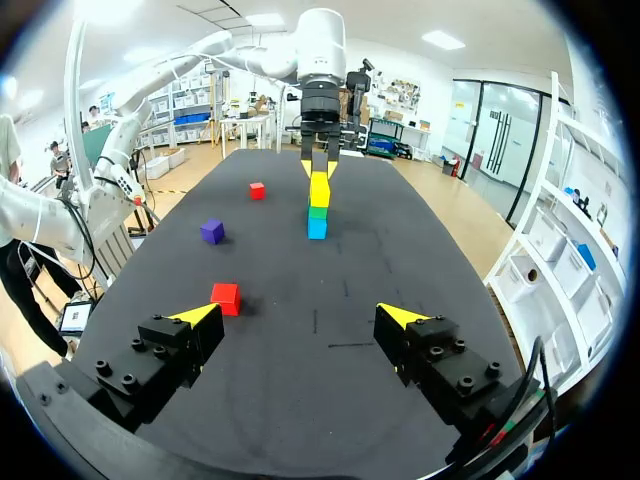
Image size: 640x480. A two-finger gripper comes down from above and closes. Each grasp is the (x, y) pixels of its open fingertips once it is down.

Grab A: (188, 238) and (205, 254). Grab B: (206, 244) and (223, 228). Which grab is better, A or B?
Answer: B

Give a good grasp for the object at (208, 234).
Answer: [[192, 238], [235, 229]]

